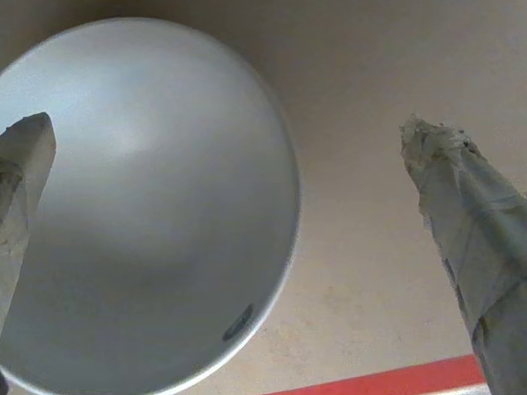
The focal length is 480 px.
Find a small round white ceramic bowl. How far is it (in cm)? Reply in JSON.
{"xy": [155, 201], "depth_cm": 19.4}
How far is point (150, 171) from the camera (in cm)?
19.8
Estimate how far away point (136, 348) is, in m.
0.151
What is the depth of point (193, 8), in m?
0.234
